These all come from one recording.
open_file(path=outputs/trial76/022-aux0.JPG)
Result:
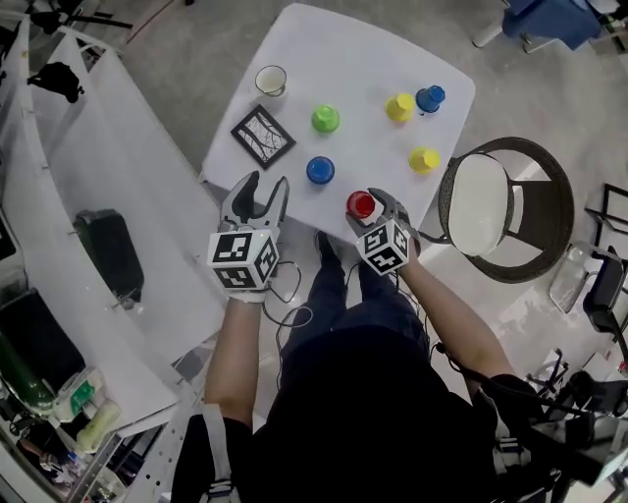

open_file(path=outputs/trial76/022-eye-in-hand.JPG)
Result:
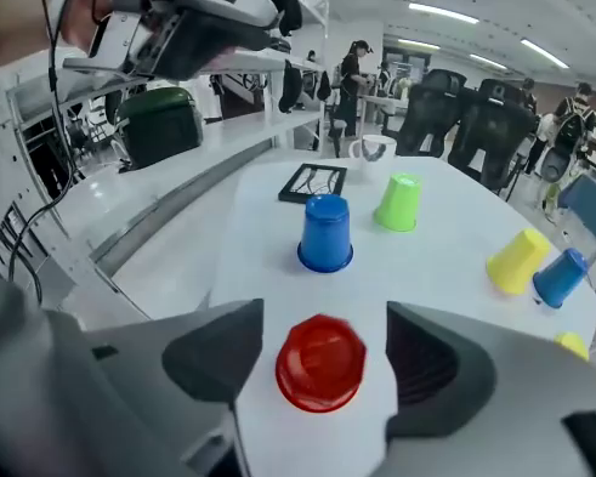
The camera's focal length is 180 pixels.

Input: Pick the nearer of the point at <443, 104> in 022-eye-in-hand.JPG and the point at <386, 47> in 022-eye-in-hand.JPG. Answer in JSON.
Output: {"value": "point at <443, 104> in 022-eye-in-hand.JPG"}
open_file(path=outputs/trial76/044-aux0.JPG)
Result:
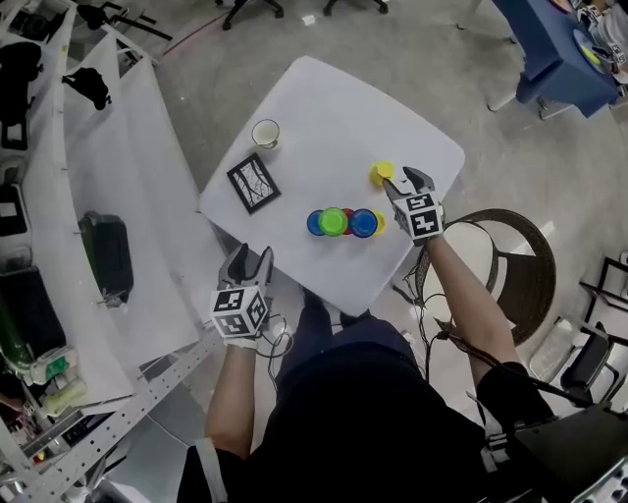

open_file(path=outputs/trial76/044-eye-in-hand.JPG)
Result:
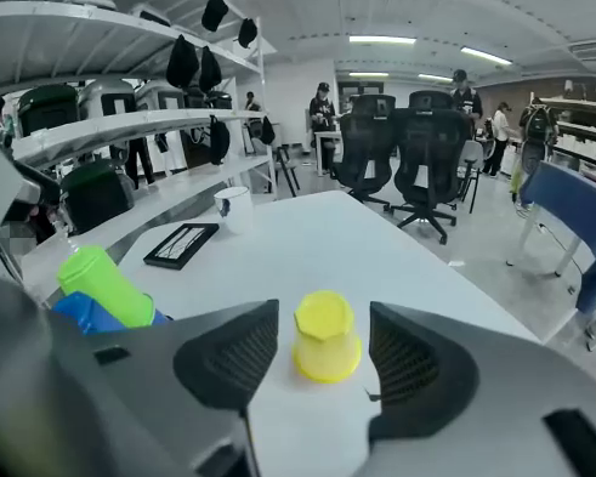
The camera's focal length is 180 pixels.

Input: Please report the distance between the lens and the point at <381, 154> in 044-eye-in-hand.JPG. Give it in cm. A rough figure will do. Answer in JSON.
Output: {"value_cm": 126}
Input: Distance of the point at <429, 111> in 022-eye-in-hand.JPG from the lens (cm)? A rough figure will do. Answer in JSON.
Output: {"value_cm": 90}
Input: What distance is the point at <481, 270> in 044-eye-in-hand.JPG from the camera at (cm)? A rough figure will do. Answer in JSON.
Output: {"value_cm": 91}
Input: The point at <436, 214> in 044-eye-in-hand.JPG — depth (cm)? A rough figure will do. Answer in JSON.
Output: {"value_cm": 136}
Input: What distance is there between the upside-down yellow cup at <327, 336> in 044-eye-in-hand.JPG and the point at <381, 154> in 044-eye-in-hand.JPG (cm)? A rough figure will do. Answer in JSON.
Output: {"value_cm": 149}
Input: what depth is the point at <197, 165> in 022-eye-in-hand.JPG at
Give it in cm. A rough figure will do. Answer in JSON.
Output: {"value_cm": 54}
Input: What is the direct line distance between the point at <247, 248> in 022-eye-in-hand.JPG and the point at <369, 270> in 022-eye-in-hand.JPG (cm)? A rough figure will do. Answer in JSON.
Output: {"value_cm": 17}
